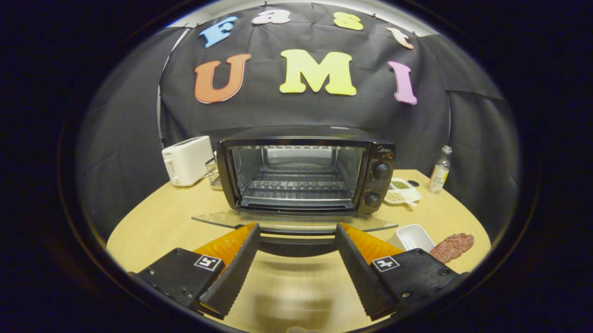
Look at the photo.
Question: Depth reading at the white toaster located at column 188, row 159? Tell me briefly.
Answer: Approximately 40.1 cm.

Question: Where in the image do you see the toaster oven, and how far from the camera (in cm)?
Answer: column 305, row 173, 45.2 cm

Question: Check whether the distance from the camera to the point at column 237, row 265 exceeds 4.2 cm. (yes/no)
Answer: yes

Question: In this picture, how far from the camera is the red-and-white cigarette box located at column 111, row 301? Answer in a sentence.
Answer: This photo doesn't show any red-and-white cigarette box.

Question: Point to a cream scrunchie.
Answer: I can't spot any cream scrunchie.

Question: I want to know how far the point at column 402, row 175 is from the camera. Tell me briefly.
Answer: Around 53.4 cm.

